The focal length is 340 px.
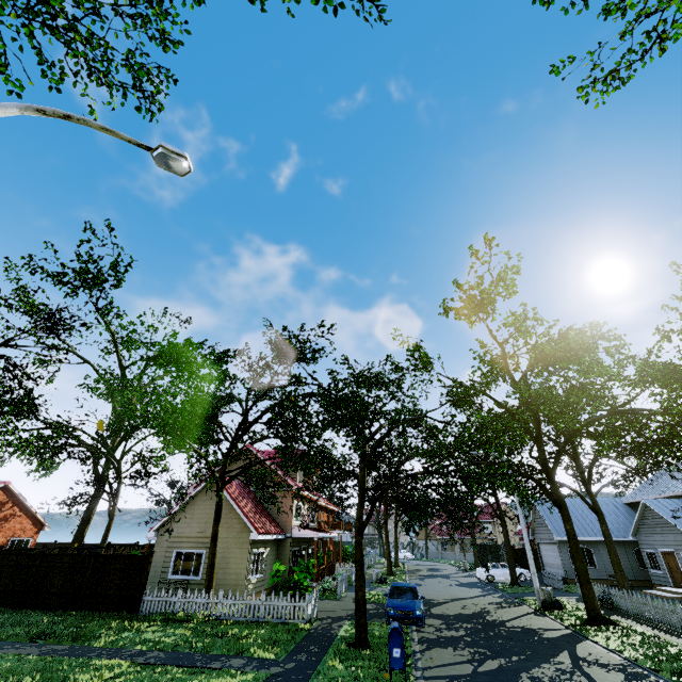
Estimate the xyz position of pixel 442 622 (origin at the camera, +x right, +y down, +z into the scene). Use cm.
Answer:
(478, 1324, 1602)

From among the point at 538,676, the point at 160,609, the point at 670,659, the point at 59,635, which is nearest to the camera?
the point at 538,676

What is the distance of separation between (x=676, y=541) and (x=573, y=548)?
1278 cm

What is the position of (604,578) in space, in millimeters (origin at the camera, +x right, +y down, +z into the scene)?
(21294, 19143, 27531)

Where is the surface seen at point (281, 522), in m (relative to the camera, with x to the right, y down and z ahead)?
(-4.25, 13.06, 24.52)

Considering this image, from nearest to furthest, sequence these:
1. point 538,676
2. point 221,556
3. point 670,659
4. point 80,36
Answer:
point 538,676, point 670,659, point 80,36, point 221,556

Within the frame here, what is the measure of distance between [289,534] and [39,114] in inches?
1008

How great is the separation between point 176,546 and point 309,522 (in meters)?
11.8

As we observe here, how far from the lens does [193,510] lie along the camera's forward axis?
21.0 meters

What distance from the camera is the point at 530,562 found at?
20422 millimetres

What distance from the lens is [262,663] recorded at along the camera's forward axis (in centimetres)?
1041

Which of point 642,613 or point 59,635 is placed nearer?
point 59,635

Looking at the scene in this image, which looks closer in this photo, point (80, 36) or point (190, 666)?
point (190, 666)

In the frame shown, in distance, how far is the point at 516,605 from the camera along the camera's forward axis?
66.7ft

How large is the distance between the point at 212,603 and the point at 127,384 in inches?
840

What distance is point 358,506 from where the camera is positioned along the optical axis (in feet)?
45.0

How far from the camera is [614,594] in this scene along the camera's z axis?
740 inches

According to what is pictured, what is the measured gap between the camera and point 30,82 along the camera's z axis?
12227mm

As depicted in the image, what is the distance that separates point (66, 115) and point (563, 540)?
39.0 m

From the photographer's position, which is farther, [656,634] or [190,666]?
[656,634]

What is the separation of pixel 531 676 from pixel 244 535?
593 inches

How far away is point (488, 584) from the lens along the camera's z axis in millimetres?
29641

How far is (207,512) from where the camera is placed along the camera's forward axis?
20.9 meters
